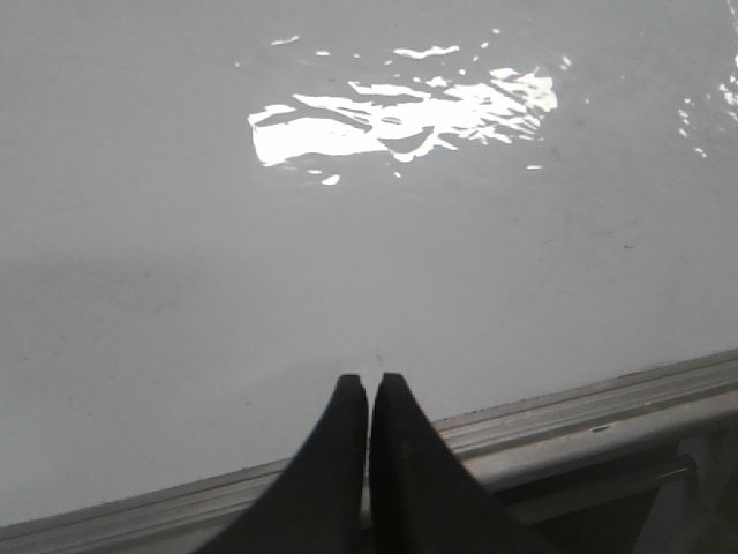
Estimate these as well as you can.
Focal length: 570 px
Query: Looking at this photo, what's the depth of point column 311, row 95, in millimetres?
Result: about 194 mm
Query: distance from camera to point column 362, row 204, in millimetres?
Result: about 189 mm
Query: camera to point column 662, row 140 distance pls
In millimetres, please.
Result: about 208 mm
Query: Give me the direct distance from point column 657, row 47 to point column 396, row 352. In millimetres, please.
Result: about 150 mm
